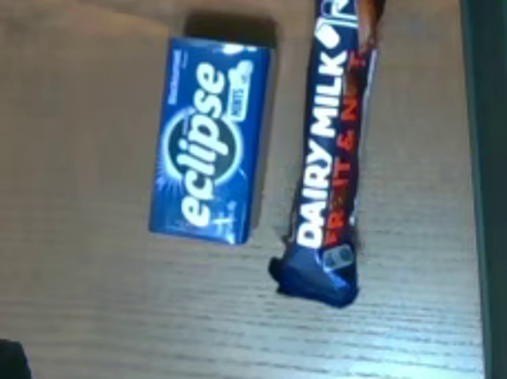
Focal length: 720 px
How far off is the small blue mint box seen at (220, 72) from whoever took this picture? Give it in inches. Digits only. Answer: 10.6
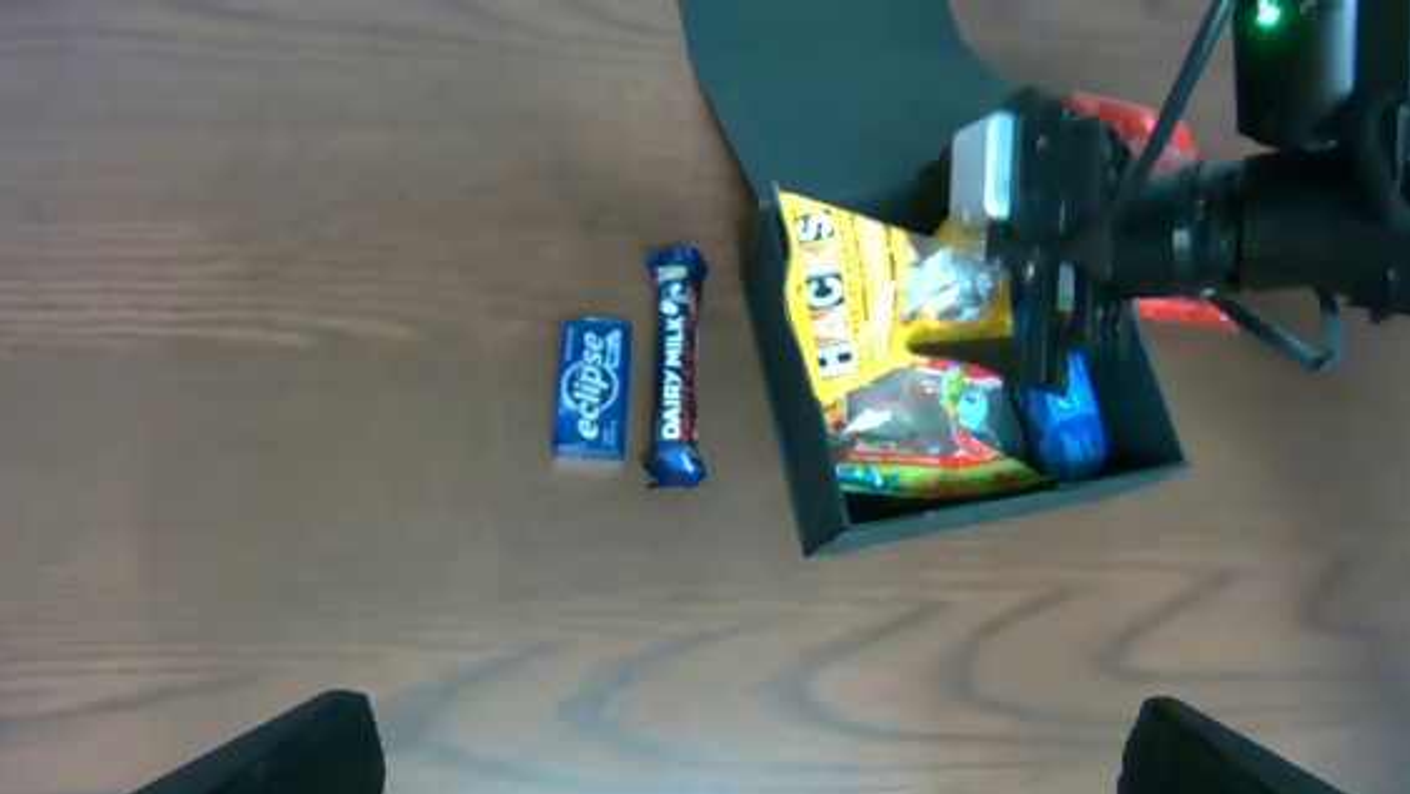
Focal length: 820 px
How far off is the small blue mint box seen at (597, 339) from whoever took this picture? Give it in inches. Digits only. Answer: 18.2
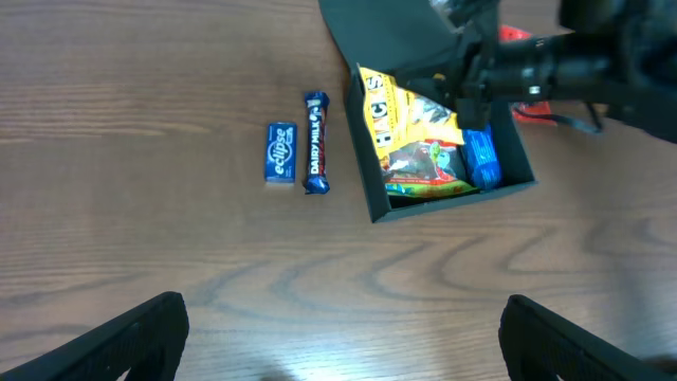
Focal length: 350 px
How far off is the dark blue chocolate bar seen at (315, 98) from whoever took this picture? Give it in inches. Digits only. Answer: 18.6
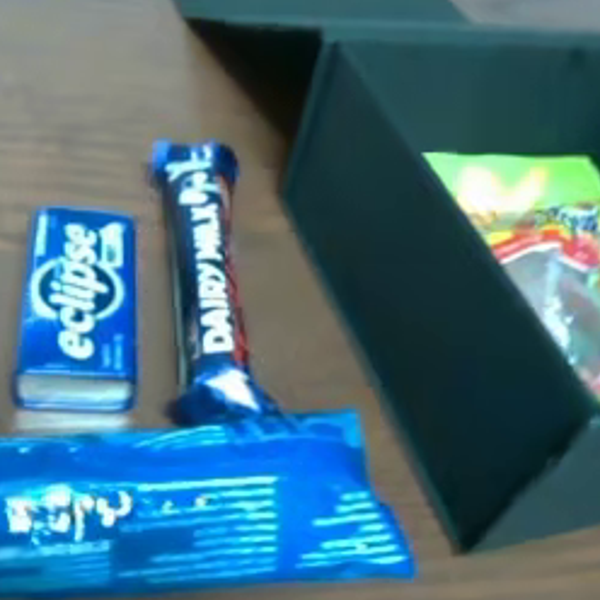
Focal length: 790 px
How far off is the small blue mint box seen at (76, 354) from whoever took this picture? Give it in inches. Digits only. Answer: 9.9
